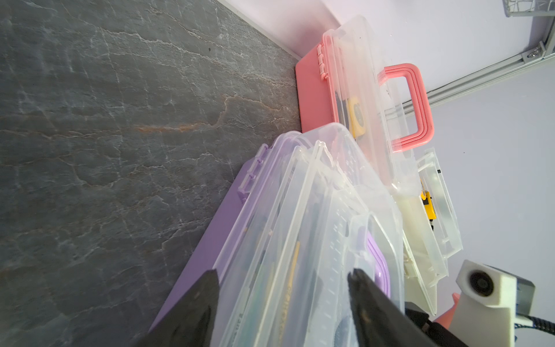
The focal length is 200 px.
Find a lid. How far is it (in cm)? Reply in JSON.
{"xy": [367, 105], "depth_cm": 26.8}
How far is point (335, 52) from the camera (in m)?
0.293
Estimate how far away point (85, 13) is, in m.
0.158
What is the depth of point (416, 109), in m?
0.274
